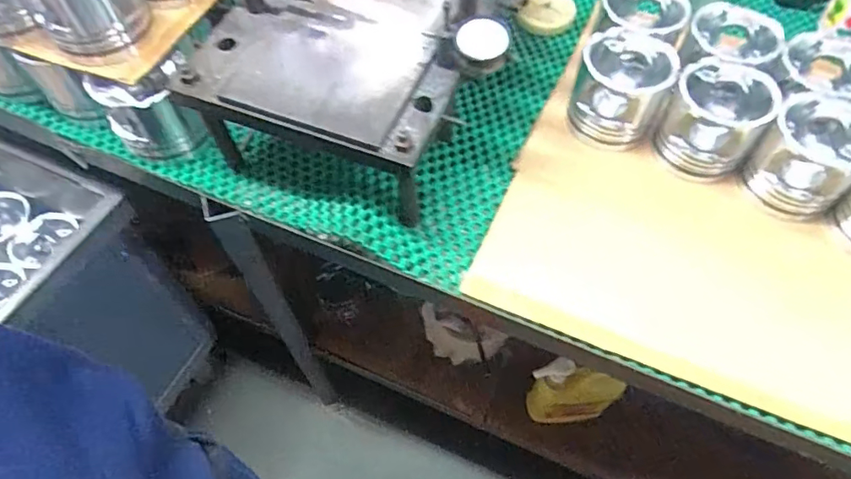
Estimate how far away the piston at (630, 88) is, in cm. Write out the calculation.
Endpoints: (642, 32), (604, 146)
Actual size ~ 15.5 cm
Size in the image = sqrt((642 - 604)**2 + (146 - 32)**2) = 120 px
Focal length ~ 510 px
Depth = focal length * actual size / size in the image = 510 * 15.5 / 120 = 65.9 cm
